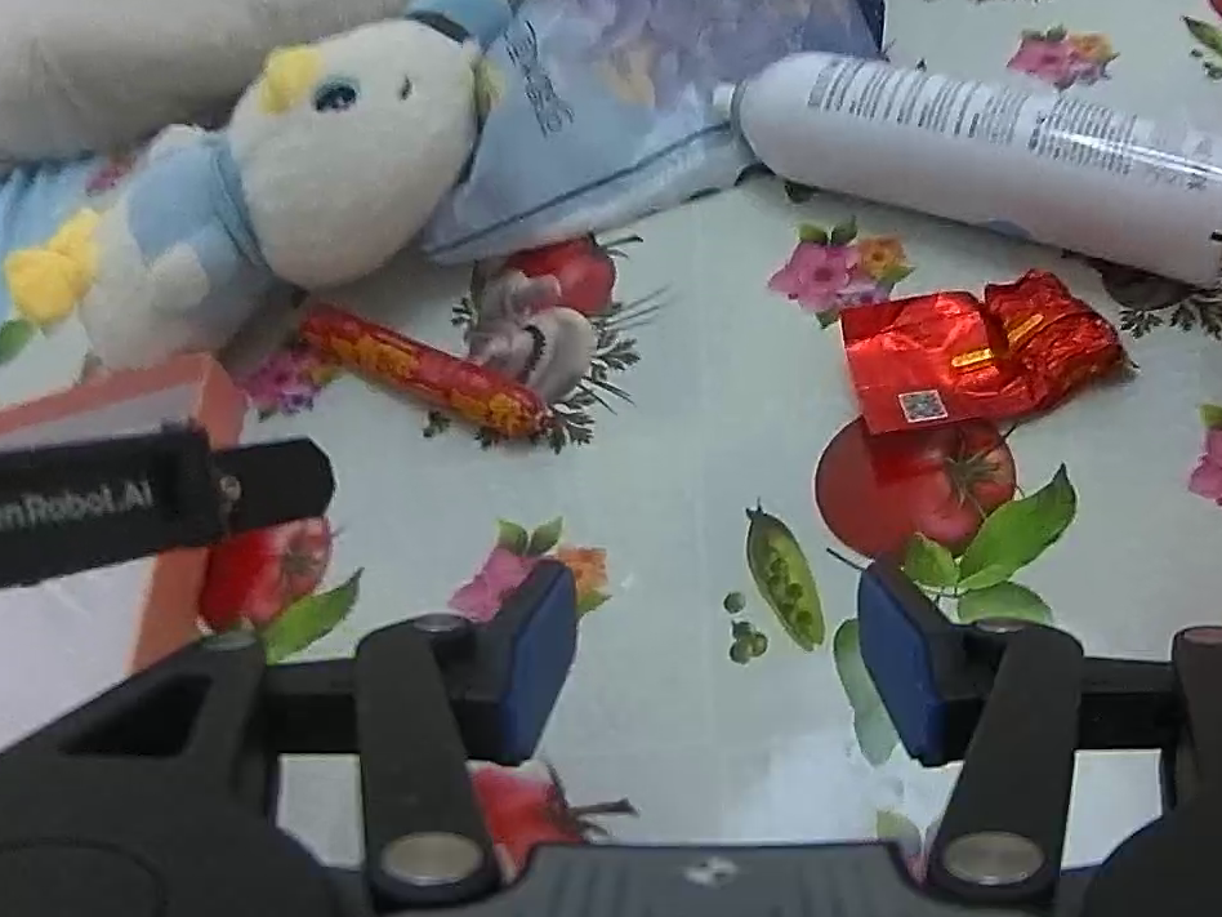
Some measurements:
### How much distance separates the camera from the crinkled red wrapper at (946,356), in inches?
Somewhere near 13 inches.

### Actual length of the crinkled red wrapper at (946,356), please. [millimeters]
98 millimeters end to end.

